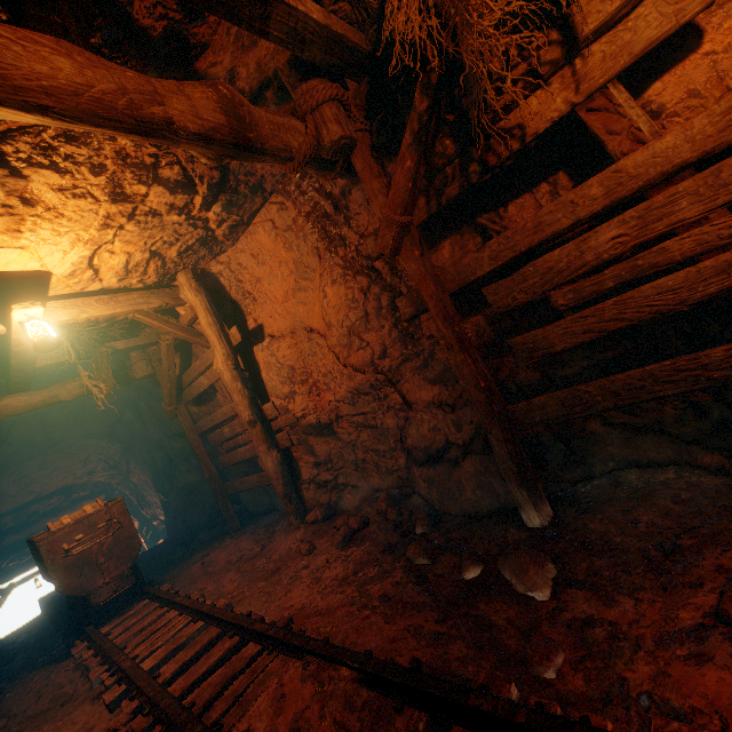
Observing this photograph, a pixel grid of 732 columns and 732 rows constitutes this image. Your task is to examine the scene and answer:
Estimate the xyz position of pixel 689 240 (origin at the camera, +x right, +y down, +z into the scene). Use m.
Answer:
(1.98, -0.77, 2.25)

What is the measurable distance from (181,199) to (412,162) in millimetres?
2679

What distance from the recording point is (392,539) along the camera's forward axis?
4133 mm

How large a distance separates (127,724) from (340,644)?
1.73m

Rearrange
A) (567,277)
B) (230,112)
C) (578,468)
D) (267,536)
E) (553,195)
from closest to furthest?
(230,112), (567,277), (553,195), (578,468), (267,536)

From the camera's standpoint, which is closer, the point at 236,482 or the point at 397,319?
the point at 397,319

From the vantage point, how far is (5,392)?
7250mm

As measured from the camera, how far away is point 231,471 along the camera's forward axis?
8.37 meters

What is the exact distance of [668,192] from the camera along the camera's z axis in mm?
2240

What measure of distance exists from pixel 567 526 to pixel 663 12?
11.2 feet

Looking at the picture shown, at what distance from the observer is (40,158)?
2.77 m

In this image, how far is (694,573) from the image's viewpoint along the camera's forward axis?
205cm

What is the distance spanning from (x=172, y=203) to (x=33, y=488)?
41.4ft

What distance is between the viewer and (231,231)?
5344mm

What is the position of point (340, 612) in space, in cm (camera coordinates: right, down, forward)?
(-20, 195, 289)

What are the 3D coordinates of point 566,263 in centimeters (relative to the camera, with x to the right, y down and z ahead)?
(147, -75, 268)

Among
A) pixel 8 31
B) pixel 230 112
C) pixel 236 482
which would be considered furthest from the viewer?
pixel 236 482

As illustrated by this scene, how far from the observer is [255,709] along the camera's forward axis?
231 cm

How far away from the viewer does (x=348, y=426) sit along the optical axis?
5.45m

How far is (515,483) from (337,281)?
3014 millimetres

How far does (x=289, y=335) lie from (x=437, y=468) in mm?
2937

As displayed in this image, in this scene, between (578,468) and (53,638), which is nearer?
(578,468)

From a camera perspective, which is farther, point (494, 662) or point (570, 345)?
point (570, 345)
